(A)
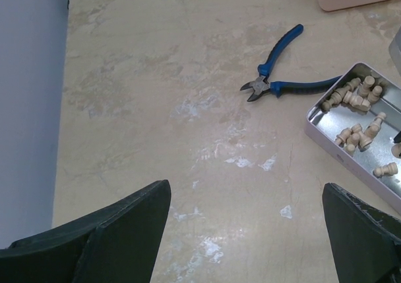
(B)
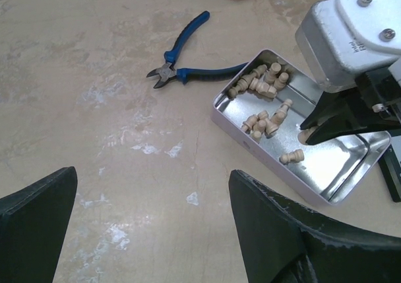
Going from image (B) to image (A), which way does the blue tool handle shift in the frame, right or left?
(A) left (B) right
(B) right
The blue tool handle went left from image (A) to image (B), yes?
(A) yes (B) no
(A) yes
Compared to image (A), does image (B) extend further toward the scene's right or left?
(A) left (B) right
(B) right
